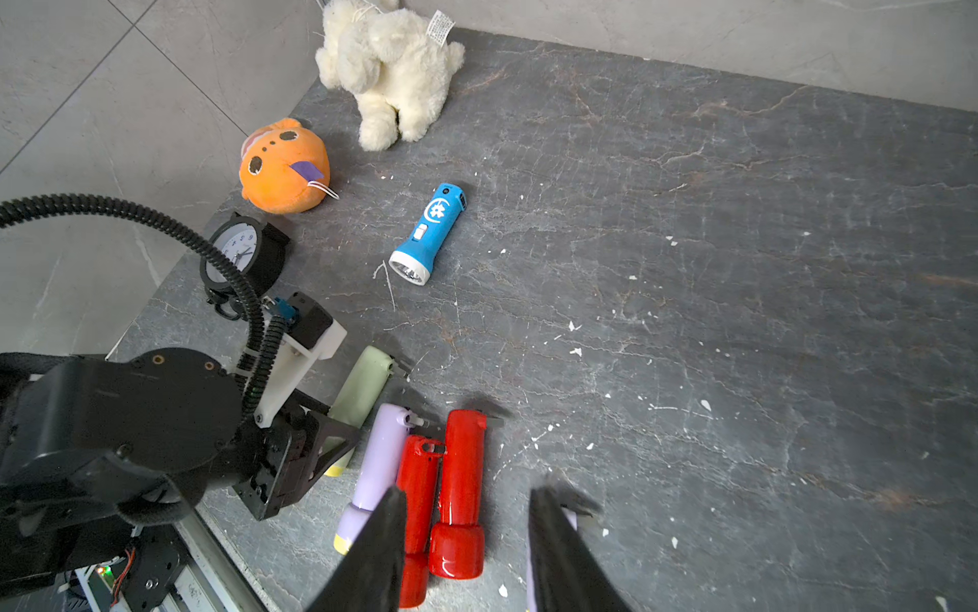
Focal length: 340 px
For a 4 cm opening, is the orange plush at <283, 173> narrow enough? No.
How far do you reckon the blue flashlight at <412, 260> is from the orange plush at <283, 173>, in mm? About 206 mm.
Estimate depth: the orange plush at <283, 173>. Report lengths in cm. About 42.1 cm.
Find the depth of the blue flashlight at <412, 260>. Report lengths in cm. About 36.6 cm.
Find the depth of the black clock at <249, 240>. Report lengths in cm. About 46.4 cm.
